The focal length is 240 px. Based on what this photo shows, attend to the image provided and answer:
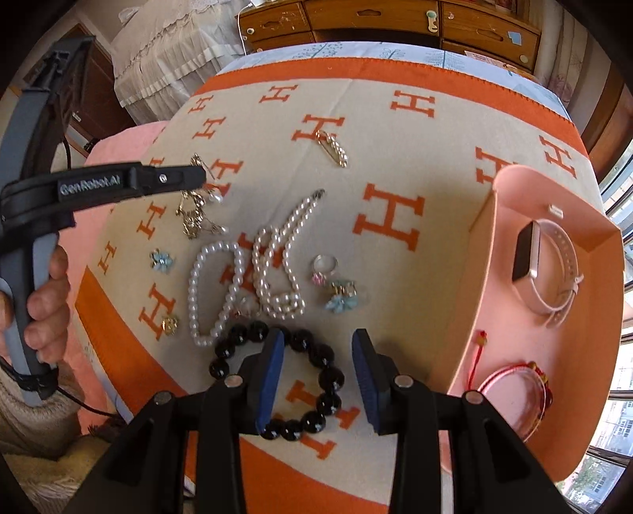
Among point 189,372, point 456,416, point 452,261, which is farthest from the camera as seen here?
point 189,372

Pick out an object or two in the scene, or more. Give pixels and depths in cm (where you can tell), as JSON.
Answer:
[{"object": "pearl pin", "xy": [334, 147], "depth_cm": 18.9}, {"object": "small blue charm", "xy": [162, 259], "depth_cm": 19.6}, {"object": "pink box", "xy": [514, 316], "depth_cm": 11.7}, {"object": "black bead bracelet", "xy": [317, 356]}, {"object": "red bracelet", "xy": [522, 391]}, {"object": "gold button", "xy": [170, 325], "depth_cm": 17.9}]

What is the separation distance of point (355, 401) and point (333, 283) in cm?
7.6

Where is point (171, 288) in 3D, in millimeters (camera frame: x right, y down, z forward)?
(-134, 15, 195)

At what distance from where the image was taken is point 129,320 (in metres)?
0.203

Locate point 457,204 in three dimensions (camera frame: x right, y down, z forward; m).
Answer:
(0.103, -0.050, 0.151)

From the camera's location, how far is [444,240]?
0.481ft

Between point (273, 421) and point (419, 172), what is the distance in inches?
8.23

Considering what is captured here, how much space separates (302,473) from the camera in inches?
4.80

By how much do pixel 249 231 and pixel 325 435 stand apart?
16.0 centimetres

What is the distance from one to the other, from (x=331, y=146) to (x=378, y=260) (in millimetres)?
112

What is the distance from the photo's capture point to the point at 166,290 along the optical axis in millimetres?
196

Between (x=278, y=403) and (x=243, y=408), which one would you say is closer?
(x=243, y=408)

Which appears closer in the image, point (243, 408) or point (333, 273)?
point (243, 408)

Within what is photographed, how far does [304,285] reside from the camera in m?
0.163

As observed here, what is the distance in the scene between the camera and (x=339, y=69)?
0.242 meters

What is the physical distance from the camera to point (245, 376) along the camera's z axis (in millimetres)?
84

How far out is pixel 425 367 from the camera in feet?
0.417
